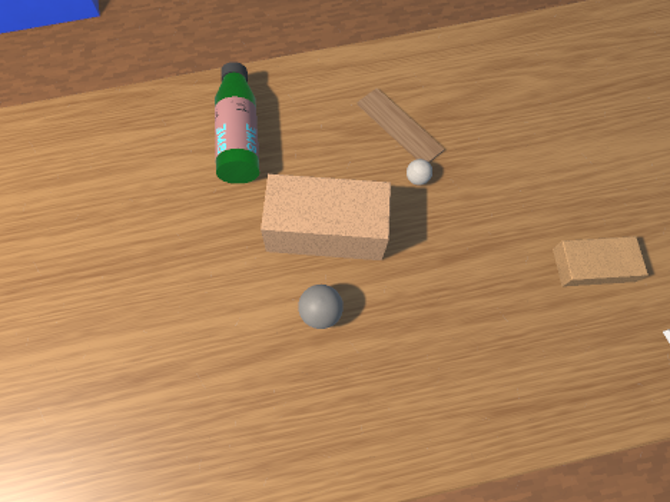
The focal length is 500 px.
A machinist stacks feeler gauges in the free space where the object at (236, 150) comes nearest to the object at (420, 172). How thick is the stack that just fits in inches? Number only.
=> 6.2
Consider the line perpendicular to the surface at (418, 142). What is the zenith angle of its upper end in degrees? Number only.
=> 0
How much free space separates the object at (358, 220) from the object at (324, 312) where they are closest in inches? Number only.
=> 1.5
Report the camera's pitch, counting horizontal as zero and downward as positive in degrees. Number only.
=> 67
